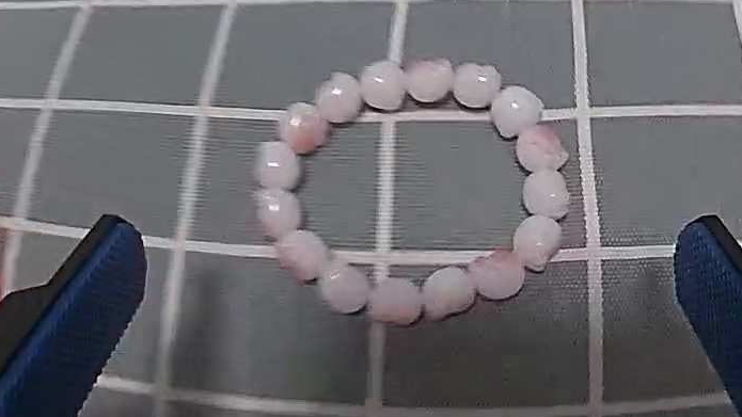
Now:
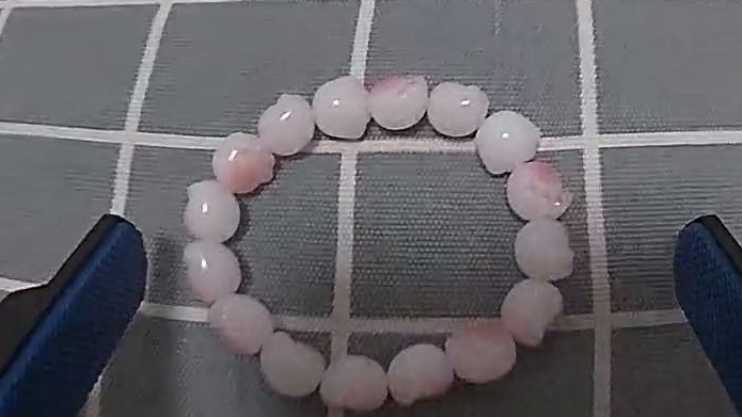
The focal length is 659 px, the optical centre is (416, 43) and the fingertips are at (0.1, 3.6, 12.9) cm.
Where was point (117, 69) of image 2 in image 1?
[191, 57]
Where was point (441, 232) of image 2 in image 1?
[464, 182]
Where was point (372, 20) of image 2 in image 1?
[405, 18]
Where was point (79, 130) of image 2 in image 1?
[158, 106]
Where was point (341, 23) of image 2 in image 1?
[379, 20]
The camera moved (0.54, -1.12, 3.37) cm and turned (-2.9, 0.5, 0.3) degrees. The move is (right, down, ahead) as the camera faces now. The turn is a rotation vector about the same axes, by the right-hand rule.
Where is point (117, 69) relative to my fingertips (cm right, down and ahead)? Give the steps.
In image 1: (191, 57)
Lens distortion: too large to triangulate
Depth by eye ~ 14.3 cm
Right of the camera ~ -7.0 cm
Down from the camera ~ 0.6 cm
From the fingertips = (right, down, depth) - fingertips = (-7.0, 0.6, 14.3) - (0.1, 3.6, 12.9) = (-7.1, -3.0, 1.4) cm
Would the fingertips close on that exact spot? no
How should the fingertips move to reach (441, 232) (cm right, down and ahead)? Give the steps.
In image 1: (464, 182)
Lens distortion: small
With the camera's turn undone = (464, 182) rotated by (2.9, -0.5, -0.3) degrees = (458, 147)
Shift in y = 147 - 232 = -85 px
Pixels from centre = 147 - 43 = 104 px
Depth = (focal length * move down - pixels from centre * move ahead) / shift = (659 * (-1.12) - 104 * 3.37) / (-85) = (-738.08 - 350.48) / (-85) = -1088.56 / (-85) = 12.8 cm
Right of the camera = (x - centre x) * depth / focal length = (441 - 416) * 12.8 / 659 = 0.5 cm
Down from the camera = (y - centre y) * depth / focal length = (232 - 43) * 12.8 / 659 = 3.7 cm
From the fingertips = (right, down, depth) - fingertips = (0.5, 3.7, 12.8) - (0.1, 3.6, 12.9) = (0.4, 0.1, -0.1) cm
Would the fingertips close on that exact spot? yes
